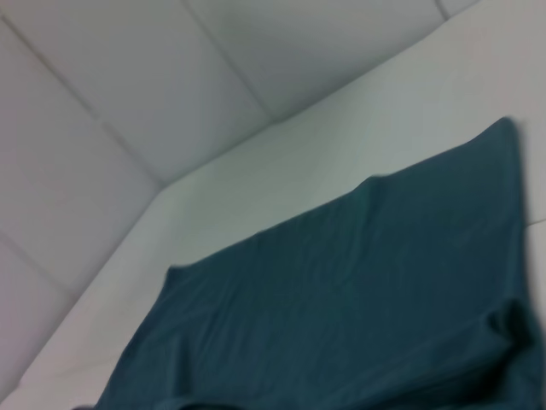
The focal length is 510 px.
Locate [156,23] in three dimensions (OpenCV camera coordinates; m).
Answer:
(-0.251, -0.382, 1.080)

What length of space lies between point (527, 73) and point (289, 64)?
21.52 inches

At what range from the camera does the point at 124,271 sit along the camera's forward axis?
1034 millimetres

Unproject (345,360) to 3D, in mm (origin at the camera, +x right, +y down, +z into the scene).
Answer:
(54, 120, 410)

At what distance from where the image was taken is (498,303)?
355 millimetres

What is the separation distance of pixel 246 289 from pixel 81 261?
24.66 inches

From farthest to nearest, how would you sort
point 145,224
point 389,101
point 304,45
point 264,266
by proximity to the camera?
point 145,224, point 304,45, point 389,101, point 264,266

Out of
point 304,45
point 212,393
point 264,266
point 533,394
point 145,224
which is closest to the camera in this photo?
point 533,394

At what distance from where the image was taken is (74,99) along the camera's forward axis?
125.1cm

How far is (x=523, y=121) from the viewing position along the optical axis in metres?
0.512

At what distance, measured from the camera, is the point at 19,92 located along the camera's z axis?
44.93 inches

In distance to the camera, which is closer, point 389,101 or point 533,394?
point 533,394

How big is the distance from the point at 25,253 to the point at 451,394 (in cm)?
92.8

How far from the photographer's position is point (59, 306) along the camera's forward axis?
3.429 feet

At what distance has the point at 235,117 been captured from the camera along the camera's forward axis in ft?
3.825

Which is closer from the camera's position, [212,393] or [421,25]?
[212,393]

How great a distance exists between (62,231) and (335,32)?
0.692 m

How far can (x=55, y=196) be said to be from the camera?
1.121 metres

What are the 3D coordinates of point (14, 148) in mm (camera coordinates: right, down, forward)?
(-547, -124, 1087)

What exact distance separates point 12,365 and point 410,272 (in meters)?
0.802

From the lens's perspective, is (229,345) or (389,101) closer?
(229,345)

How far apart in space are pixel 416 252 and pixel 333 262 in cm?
10.4

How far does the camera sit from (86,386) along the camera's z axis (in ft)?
2.337
